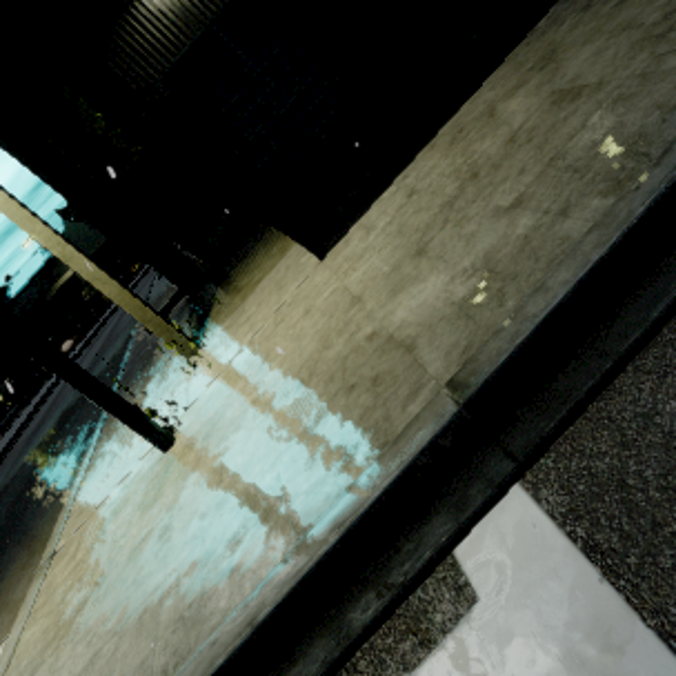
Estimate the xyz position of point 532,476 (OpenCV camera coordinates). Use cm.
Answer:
(91, 65, 328)

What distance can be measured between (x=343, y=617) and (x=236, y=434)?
312 centimetres

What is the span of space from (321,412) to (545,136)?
9.05ft

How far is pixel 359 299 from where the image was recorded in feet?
21.1

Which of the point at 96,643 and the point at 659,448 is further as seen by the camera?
the point at 96,643

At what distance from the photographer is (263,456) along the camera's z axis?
18.2ft

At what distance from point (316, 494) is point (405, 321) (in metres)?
1.48

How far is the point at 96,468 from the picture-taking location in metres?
11.1

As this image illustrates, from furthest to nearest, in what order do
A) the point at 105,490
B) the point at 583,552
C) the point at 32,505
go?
1. the point at 32,505
2. the point at 105,490
3. the point at 583,552

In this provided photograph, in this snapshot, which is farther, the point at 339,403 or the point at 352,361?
the point at 352,361

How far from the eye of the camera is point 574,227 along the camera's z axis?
405 centimetres

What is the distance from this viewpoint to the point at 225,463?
6.18 metres

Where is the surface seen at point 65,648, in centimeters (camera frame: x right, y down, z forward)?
(-230, 264, 614)

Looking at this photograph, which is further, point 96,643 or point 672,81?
point 96,643

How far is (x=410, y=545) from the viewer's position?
11.6 ft

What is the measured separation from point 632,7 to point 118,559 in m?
6.74

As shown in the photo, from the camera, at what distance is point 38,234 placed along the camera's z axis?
10583 millimetres

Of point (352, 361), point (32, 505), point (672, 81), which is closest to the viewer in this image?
point (672, 81)

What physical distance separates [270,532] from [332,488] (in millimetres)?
576

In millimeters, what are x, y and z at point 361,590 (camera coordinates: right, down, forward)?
(124, 1289, 3624)

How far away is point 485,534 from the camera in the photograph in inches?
129

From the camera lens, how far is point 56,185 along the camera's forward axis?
15.8 meters

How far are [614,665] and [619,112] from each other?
3655mm
